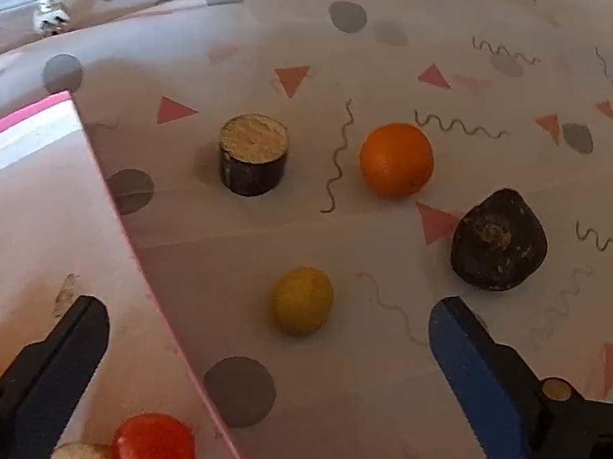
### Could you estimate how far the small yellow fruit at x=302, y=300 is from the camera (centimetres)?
16.7 centimetres

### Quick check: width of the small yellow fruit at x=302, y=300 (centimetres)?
2.7 centimetres

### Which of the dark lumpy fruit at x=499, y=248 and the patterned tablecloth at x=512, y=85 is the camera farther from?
The patterned tablecloth

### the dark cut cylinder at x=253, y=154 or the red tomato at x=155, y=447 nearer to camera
The red tomato

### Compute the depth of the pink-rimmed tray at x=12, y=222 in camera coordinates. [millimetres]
207 millimetres

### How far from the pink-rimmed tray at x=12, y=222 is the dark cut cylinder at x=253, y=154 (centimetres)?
14.3 centimetres

